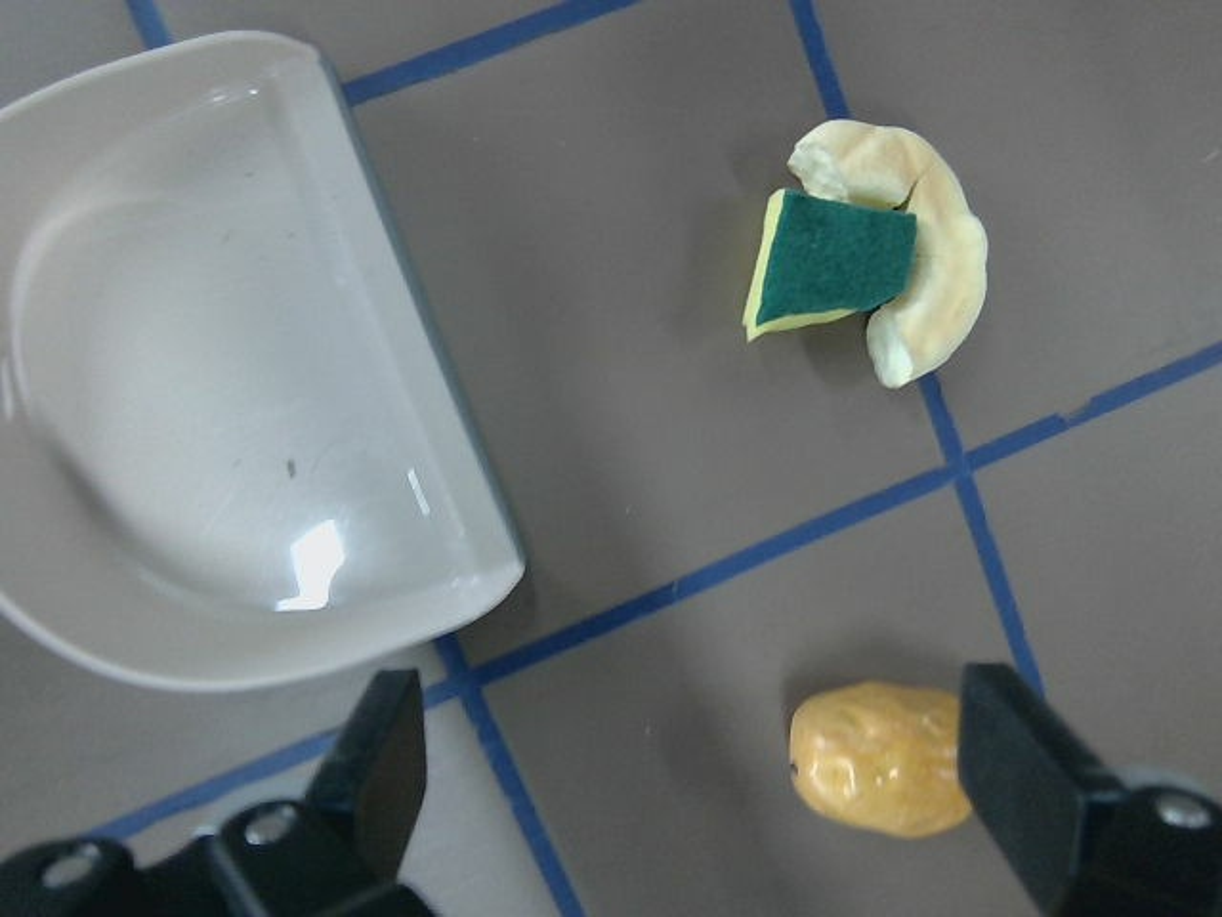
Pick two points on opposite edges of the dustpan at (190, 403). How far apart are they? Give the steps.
Physical span ≈ 23.5 cm
Opposite edges: (62, 80), (301, 680)
Span in pixels = sqrt((301 - 62)^2 + (680 - 80)^2) = 646 px
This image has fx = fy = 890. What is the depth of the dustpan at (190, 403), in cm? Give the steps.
Depth = focal length * physical span / span in pixels = 890 * 23.5 / 646 = 32.4 cm
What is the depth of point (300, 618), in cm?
35.4
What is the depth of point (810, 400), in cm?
38.8
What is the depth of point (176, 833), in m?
0.377
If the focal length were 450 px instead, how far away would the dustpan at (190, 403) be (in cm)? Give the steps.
Depth = focal length * physical span / span in pixels = 450 * 23.5 / 646 = 16.4 cm
